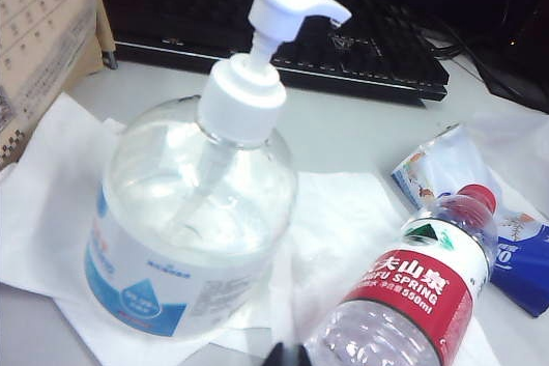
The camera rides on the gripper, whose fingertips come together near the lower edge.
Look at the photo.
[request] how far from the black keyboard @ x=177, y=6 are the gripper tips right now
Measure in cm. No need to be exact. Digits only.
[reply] 35
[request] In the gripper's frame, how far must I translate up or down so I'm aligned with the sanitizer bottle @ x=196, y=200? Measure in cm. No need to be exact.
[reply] 2 down
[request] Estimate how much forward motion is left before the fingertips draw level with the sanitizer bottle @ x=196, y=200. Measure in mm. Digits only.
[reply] 87
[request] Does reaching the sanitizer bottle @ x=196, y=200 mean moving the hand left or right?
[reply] left
